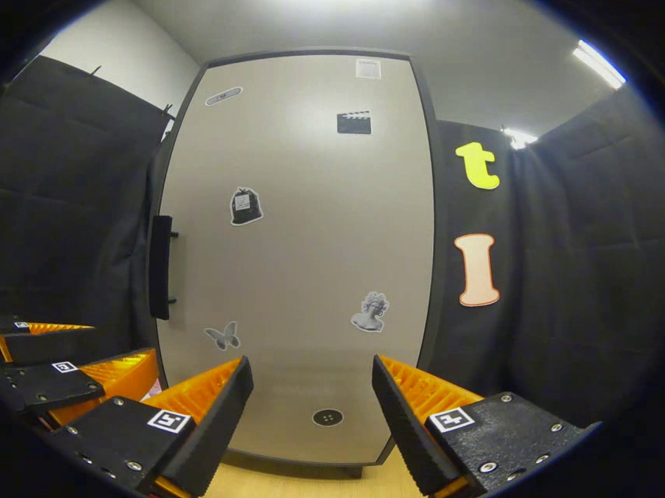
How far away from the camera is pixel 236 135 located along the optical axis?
0.972ft

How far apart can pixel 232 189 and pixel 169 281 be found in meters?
0.17

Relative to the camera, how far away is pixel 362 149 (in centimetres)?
28.6

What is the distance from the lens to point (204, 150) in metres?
0.30

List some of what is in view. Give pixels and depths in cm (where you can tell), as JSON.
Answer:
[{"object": "cabinet door", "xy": [295, 273], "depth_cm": 28.5}, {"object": "light wooden tabletop", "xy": [295, 496]}]

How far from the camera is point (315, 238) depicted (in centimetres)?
28.5

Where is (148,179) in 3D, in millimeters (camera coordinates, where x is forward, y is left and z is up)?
(922, 889, 393)

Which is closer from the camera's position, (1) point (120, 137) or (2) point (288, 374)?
(2) point (288, 374)

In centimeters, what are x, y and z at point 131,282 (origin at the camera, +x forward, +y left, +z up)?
(75.4, 80.8, -15.6)

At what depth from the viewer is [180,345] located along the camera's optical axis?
0.29 metres

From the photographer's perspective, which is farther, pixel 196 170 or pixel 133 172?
pixel 133 172

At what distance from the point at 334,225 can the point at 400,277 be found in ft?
0.34

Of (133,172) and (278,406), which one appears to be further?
(133,172)

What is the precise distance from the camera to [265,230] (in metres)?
0.29

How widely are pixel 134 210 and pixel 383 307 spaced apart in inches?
44.60

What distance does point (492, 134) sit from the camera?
30.35 inches

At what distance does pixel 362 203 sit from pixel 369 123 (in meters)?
0.13

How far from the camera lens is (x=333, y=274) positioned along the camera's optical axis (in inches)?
11.16
